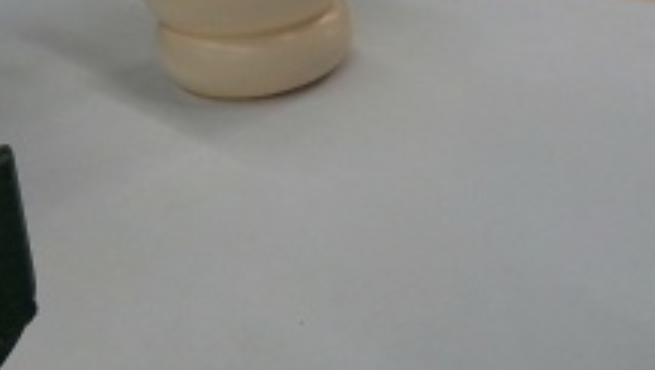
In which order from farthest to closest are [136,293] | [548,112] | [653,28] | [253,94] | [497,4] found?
[497,4] > [653,28] > [253,94] > [548,112] > [136,293]

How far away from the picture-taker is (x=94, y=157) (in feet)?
0.925

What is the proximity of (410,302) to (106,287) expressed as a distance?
0.099 meters

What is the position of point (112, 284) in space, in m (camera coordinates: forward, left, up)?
(0.214, 0.071, -0.033)

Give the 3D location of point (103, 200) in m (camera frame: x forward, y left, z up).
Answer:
(0.255, 0.089, -0.006)

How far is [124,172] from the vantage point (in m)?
0.271

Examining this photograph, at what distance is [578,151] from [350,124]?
9.4 centimetres

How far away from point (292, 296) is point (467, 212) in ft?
0.232

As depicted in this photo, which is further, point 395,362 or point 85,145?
point 85,145

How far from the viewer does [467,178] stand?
0.249m

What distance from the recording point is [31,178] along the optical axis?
0.272m

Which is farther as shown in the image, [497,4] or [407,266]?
[497,4]

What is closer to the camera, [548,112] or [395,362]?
[395,362]

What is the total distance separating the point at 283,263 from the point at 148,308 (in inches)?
1.79

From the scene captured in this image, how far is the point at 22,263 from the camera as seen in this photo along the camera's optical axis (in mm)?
87

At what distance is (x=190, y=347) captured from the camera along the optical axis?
18.9cm

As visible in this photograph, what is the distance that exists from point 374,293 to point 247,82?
14.1 cm

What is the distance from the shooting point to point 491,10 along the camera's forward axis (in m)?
0.392

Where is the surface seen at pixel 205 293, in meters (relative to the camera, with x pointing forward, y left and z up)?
(0.208, 0.039, -0.035)

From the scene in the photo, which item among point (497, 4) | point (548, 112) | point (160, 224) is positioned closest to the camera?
point (160, 224)

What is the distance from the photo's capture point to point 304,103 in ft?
1.018

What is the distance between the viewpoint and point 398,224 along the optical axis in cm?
23.0

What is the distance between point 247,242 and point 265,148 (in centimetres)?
6.2
